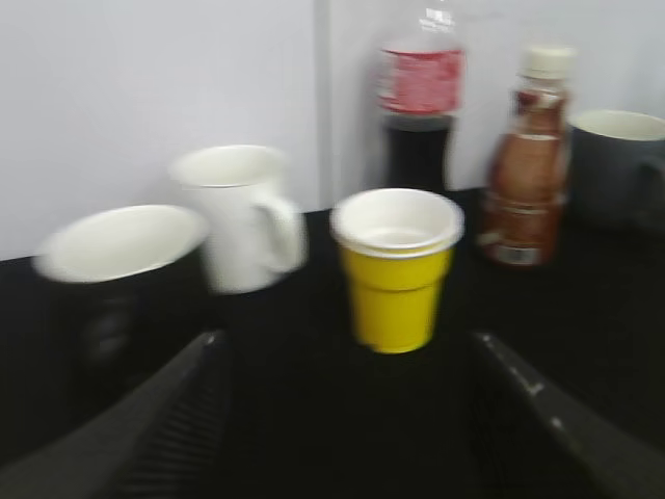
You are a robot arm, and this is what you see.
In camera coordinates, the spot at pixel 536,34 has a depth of 19.9 inches.
